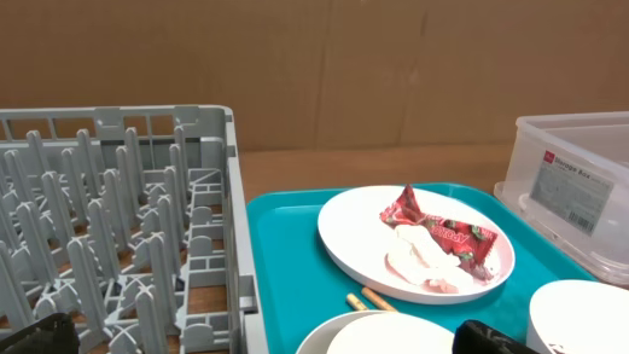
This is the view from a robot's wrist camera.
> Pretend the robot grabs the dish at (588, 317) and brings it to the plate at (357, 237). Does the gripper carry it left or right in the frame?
left
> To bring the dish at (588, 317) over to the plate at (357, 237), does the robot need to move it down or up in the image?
up
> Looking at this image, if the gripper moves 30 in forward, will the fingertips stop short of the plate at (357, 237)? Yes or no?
no
